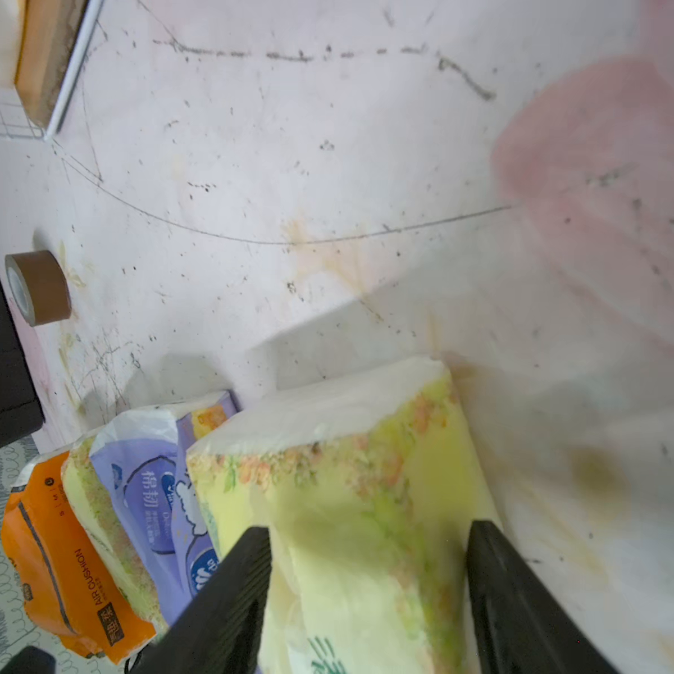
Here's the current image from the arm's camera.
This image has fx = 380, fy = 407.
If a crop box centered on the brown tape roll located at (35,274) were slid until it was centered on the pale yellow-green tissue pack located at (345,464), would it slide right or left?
right

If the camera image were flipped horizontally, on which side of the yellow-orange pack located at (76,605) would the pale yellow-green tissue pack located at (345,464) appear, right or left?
left

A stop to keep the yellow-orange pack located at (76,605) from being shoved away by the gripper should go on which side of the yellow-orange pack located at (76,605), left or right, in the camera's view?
left

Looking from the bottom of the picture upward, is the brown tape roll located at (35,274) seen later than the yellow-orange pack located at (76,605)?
yes

